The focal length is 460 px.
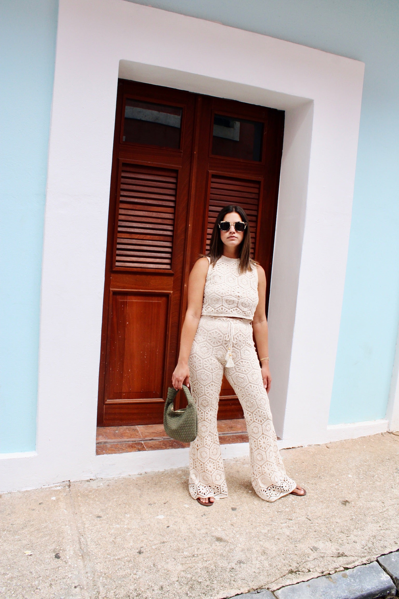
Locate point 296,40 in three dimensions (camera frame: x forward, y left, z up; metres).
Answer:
(3.57, -0.76, 2.01)

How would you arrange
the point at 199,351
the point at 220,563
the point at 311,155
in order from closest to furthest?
the point at 220,563 → the point at 199,351 → the point at 311,155

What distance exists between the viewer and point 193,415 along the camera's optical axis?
9.35ft

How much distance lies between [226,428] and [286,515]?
44.3 inches

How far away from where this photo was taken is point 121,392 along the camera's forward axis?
3.80 metres

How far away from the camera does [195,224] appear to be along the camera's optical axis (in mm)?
3822

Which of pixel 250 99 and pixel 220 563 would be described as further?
pixel 250 99

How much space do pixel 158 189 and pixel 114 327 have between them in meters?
1.16

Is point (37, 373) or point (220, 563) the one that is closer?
point (220, 563)

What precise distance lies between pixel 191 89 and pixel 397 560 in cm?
347

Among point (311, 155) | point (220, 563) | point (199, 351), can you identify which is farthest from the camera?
point (311, 155)

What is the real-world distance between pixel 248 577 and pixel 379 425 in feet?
8.01

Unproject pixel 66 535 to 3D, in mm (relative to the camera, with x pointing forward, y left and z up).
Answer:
(2625, 763, -1351)

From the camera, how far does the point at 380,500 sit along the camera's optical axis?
3.22 meters

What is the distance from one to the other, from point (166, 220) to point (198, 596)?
256cm

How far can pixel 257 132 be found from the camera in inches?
156

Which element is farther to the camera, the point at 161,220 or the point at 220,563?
the point at 161,220

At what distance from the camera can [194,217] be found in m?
3.81

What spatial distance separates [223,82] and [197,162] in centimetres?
63

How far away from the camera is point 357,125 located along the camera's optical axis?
3764mm

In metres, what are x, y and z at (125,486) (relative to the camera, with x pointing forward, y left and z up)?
(3.21, 0.52, -1.31)

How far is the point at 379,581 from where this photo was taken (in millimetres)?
2482

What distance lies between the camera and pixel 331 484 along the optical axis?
340cm
